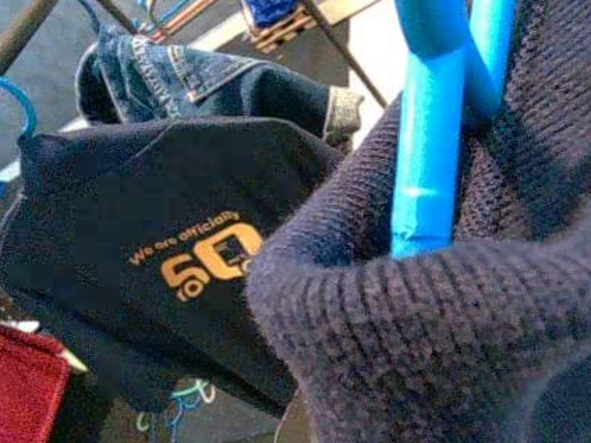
[request] Camera-to-point x=140, y=229 range?
A: 514 mm
B: 167 mm
C: 293 mm
D: 95 mm
[reply] A
[request] Point x=273, y=284 is how far from point x=67, y=346?
A: 150 mm
B: 552 mm
C: 288 mm
D: 1057 mm
[reply] B
[request] Depth reading at point x=60, y=323?
A: 250 mm
B: 544 mm
C: 369 mm
[reply] B
[request] Depth reading at point x=116, y=151?
A: 839 mm
B: 1477 mm
C: 271 mm
D: 477 mm
[reply] D
[request] Could you tell me how far apart point x=46, y=315 and point x=116, y=151 really are?
A: 178 mm
B: 63 mm
C: 299 mm
D: 106 mm
[reply] A
[request] How far away from the viewer does point x=187, y=50 sit?
A: 1118 mm
B: 528 mm
[reply] B
[request] Which has the larger depth value, point x=273, y=284 or point x=67, y=346?
A: point x=273, y=284
B: point x=67, y=346
[reply] B
